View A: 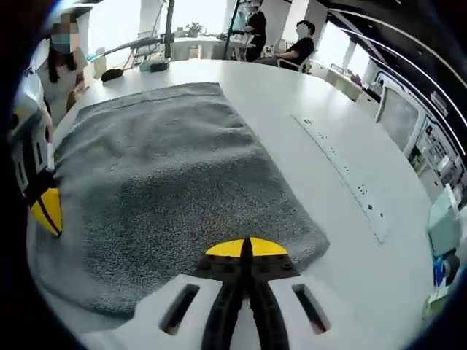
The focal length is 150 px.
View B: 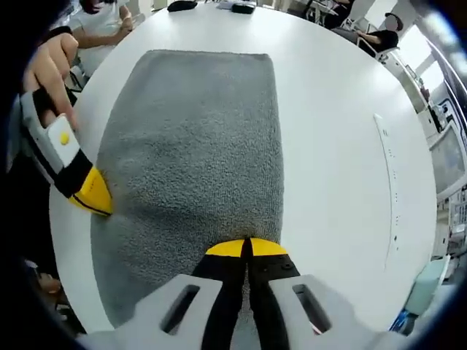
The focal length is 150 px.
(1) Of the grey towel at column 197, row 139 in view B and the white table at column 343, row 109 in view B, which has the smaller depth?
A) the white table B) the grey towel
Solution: B
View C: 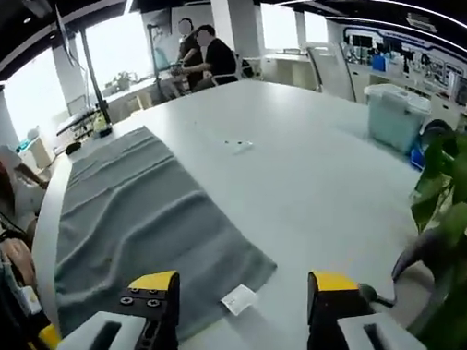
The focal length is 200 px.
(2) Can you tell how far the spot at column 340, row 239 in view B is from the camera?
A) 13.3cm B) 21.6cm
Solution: A
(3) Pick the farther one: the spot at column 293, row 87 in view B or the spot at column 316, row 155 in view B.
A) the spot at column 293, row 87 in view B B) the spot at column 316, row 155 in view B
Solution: A
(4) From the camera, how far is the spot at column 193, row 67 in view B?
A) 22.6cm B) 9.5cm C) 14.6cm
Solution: C
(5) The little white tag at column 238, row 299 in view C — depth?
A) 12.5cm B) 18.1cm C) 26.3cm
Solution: B
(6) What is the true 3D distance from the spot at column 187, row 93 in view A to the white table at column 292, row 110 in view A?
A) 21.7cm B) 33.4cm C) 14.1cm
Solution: A
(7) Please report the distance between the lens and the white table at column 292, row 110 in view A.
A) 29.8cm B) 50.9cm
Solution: A
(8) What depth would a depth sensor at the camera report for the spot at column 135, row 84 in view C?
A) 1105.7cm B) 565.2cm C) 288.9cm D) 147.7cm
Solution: C
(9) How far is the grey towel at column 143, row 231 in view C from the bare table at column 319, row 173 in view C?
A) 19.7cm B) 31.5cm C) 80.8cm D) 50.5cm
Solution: B
